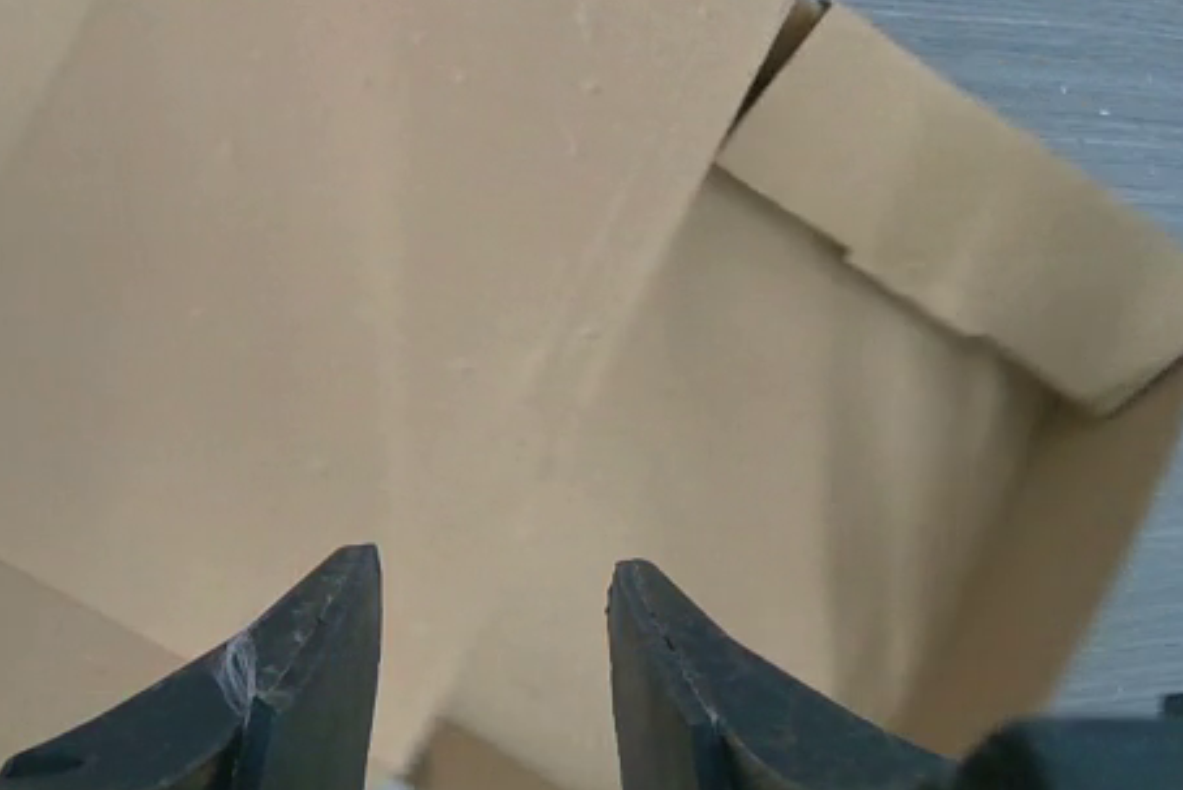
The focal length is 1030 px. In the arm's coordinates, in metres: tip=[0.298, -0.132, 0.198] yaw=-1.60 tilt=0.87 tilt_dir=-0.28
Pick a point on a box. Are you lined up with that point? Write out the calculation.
Box: at (212, 207)
Going straight down, the gripper lands at: (325, 467)
Gap right in the picture ≈ -0.035 m
Gap up in the picture ≈ 0.076 m
Picture right, in the arm's axes = (cos(yaw), sin(yaw)) = (cos(-1.60), sin(-1.60)) = (-0.029, -1.000)
Picture up, in the arm's axes = (-sin(yaw), cos(yaw)) = (1.000, -0.029)
Move = gap right · picture right + gap up · picture up = -0.035 · (-0.029, -1.000) + 0.076 · (1.000, -0.029) = (0.077, 0.033) m
Goal = tip + move = (0.298, -0.132) + (0.077, 0.033) = (0.375, -0.099) m
Length of the move = √(0.077² + 0.033²) = 0.084 m
Lined up (within 0.02 m)? 0.084 ≥ 0.02, so no
